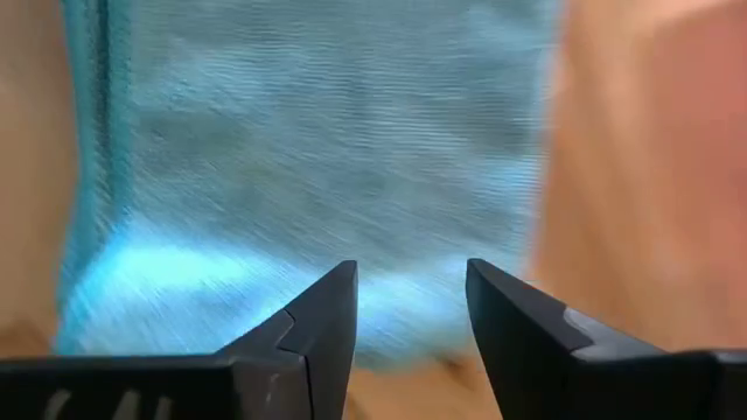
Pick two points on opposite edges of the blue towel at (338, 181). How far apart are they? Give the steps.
Actual size ≈ 16.3 cm
Edge pixels: (81, 176), (537, 185)
Size in the image = sqrt((537 - 81)^2 + (185 - 176)^2) = 456 px
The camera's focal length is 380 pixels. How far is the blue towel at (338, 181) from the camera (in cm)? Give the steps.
Distance = focal length * actual size / size in the image = 380 * 16.3 / 456 = 13.6 cm
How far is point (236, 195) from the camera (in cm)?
13.0
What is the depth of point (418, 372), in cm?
15.1
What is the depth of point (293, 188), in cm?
13.4
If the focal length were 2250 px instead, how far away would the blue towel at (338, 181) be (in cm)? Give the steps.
Distance = focal length * actual size / size in the image = 2250 * 16.3 / 456 = 80.4 cm
